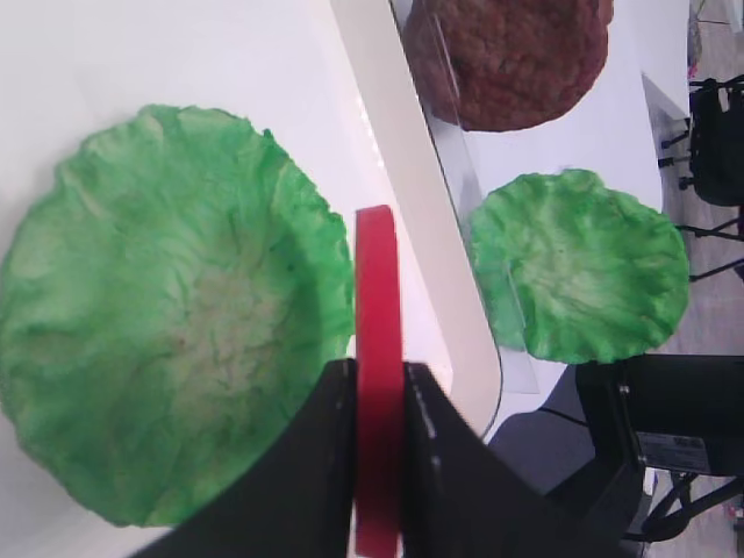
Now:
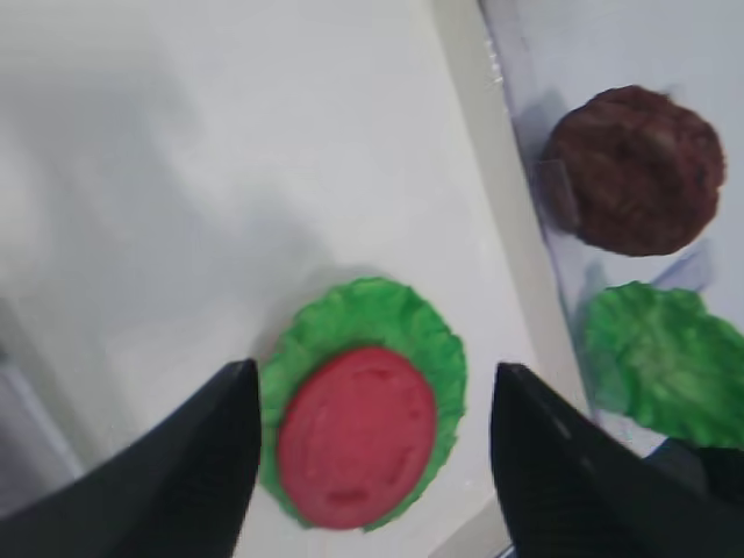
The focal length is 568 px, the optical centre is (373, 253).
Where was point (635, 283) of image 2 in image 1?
[520, 177]
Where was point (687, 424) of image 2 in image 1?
[589, 341]
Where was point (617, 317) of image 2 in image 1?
[504, 226]
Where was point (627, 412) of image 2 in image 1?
[523, 344]
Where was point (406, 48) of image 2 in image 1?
out of view
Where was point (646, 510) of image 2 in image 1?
on the gripper
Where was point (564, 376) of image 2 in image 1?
[459, 293]
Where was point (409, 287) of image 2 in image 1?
[267, 133]
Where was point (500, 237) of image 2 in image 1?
[370, 118]
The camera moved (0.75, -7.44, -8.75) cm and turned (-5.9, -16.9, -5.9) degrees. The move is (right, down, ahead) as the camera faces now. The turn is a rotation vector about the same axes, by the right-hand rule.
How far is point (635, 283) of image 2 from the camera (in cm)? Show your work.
Match in image 1: (520, 177)
Lens distortion: small
Corrected for the turn = (520, 177) rotated by (5.9, 16.9, 5.9) degrees = (737, 129)
Parallax in y = 129 - 283 = -154 px
Pixels from centre = 129 - 253 = -124 px
Depth = (focal length * move down - pixels from centre * move ahead) / parallax = (568 * (-7.44) - (-124) * (-8.75)) / (-154) = (-4225.92 - 1085) / (-154) = -5310.92 / (-154) = 34.5 cm
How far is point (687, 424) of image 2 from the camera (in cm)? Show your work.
Match in image 1: (589, 341)
Lens distortion: small
Corrected for the turn = (589, 341) rotated by (5.9, 16.9, 5.9) degrees = (797, 326)
Parallax in x = 797 - 687 = 110 px
Pixels from centre = 797 - 373 = 424 px
Depth = (focal length * move right - pixels from centre * move ahead) / parallax = (568 * 0.75 - 424 * (-8.75)) / 110 = (426 - (-3710)) / 110 = 4136 / 110 = 37.6 cm
